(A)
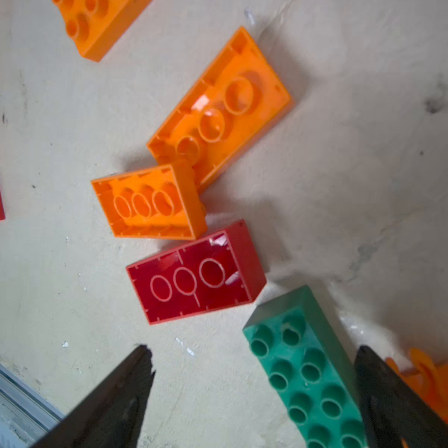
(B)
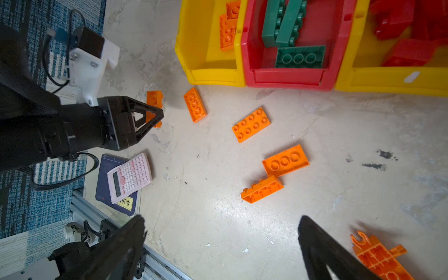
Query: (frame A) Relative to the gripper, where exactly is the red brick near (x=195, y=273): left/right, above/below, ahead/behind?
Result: Estimate: 2.5 centimetres to the left, 1.4 centimetres up and 3.4 centimetres forward.
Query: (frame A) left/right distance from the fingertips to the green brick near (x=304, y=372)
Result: About 2.3 centimetres to the right.
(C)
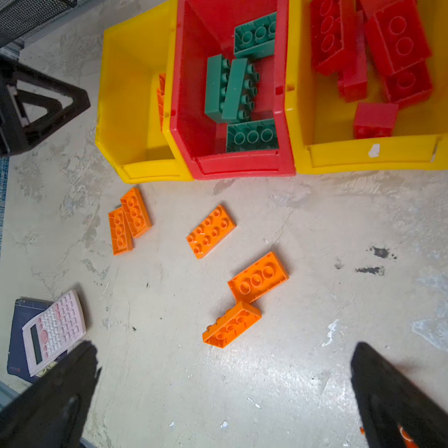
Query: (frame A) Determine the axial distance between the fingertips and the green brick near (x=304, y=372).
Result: About 0.6 centimetres along the axis.
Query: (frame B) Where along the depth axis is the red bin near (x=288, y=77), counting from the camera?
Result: The camera is 22.3 centimetres from the red bin near (x=288, y=77).
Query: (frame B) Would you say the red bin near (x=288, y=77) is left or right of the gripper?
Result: Right for the red bin near (x=288, y=77).
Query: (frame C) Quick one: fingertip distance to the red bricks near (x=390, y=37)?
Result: I estimate 25.4 centimetres.
